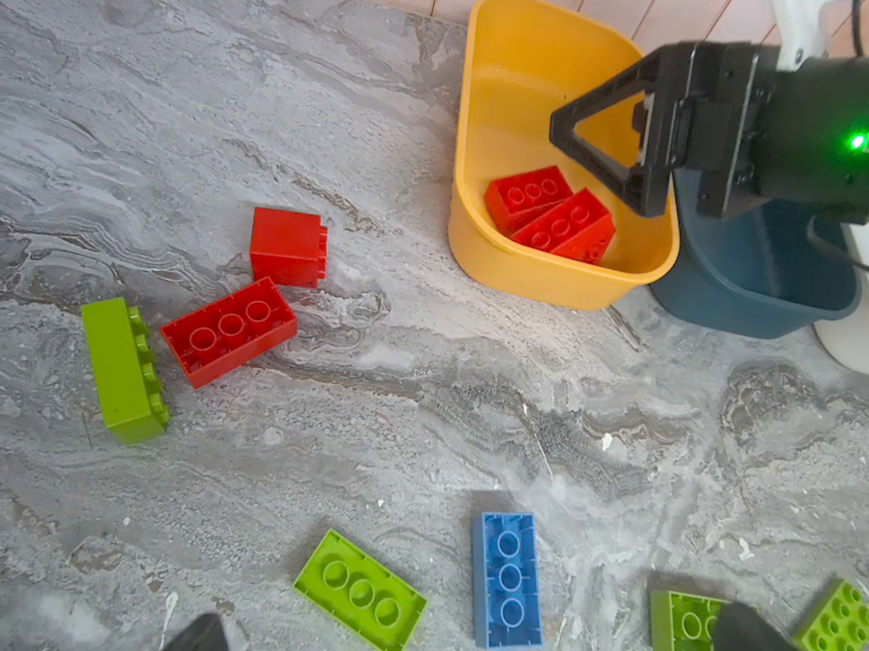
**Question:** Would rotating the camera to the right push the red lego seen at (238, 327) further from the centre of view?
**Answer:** yes

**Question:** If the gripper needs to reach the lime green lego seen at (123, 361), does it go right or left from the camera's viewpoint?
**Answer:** left

